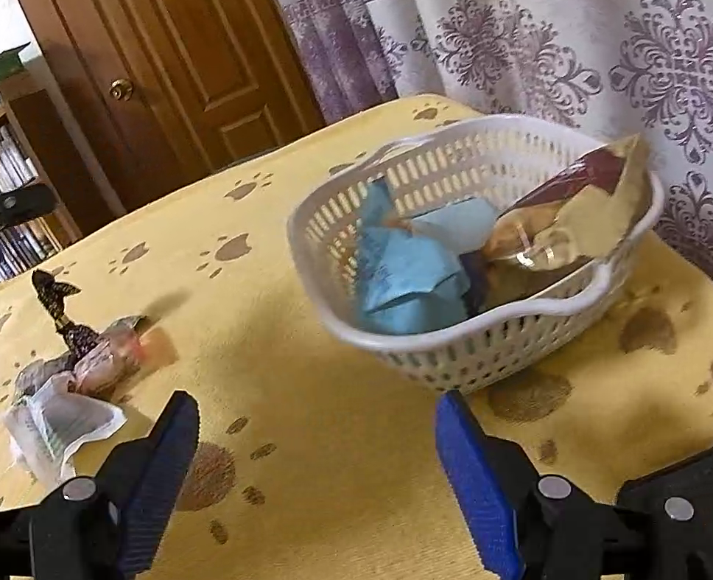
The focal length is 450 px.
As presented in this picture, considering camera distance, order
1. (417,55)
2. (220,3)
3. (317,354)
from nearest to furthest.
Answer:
(317,354) < (417,55) < (220,3)

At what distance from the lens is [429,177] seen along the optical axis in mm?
282

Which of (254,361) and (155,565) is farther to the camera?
(254,361)

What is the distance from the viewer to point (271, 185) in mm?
501

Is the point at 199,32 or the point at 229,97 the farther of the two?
the point at 229,97

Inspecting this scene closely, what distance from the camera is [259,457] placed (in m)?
0.22

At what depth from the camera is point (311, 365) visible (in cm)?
25.8

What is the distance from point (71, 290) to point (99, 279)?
14.6 centimetres

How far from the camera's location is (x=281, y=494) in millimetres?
196

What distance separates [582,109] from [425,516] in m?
0.31

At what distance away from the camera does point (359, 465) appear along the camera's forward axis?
0.20 meters

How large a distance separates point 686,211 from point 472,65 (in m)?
0.34

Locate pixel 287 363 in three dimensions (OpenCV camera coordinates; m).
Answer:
(-0.041, 0.044, 0.265)

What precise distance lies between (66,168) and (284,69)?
765mm

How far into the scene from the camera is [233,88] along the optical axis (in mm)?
1287

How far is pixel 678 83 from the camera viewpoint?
0.844 ft

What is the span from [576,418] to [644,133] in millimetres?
260

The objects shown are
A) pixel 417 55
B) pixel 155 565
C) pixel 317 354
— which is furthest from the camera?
pixel 417 55

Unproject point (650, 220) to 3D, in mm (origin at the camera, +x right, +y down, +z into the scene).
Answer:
(115, -26, 148)

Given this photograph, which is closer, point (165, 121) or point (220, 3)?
point (220, 3)

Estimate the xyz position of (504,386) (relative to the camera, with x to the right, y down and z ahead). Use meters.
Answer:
(0.071, 0.045, 0.204)

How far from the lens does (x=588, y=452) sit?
0.527ft

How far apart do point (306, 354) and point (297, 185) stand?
0.26 metres
